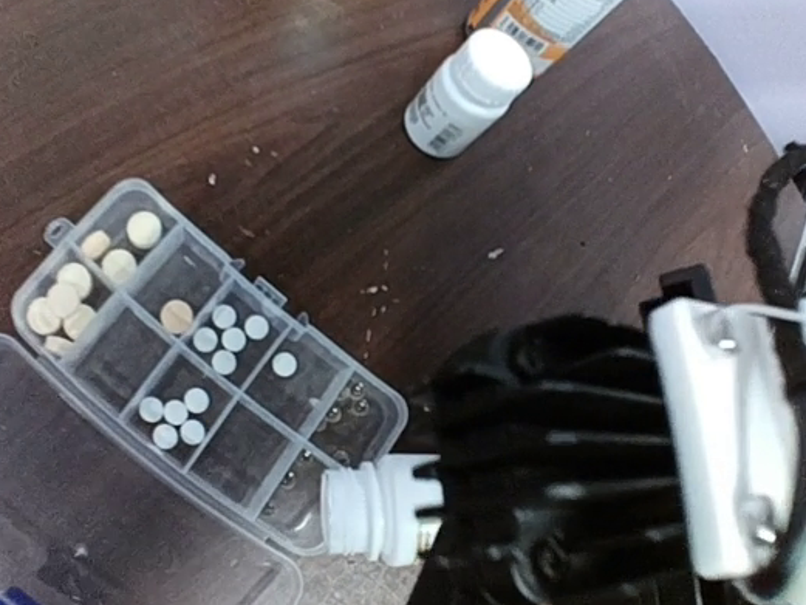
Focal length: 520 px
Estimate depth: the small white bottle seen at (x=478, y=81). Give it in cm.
18.8 cm
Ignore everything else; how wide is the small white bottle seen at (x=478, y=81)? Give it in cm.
3.1 cm
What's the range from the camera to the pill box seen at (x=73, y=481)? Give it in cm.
12.5 cm
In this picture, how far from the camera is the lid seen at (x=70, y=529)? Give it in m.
0.119 m
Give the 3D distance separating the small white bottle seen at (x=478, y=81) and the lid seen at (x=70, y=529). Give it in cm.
21.4 cm
